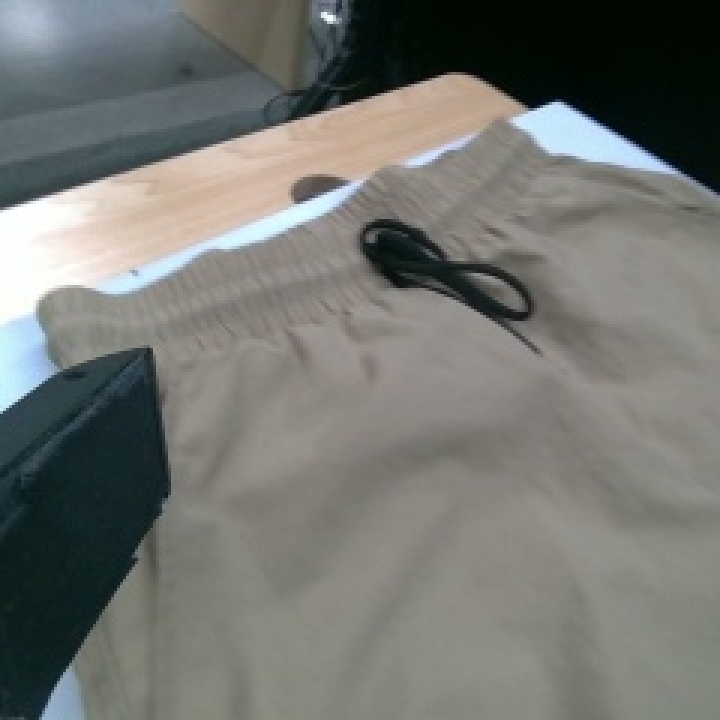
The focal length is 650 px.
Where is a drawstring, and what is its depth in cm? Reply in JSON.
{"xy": [406, 256], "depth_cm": 34.7}
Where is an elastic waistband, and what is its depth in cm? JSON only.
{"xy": [268, 286], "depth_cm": 33.5}
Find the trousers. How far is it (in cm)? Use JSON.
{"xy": [484, 529], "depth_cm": 27.0}
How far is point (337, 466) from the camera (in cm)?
27.6
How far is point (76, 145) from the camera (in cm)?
149.9
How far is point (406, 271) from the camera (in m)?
0.348
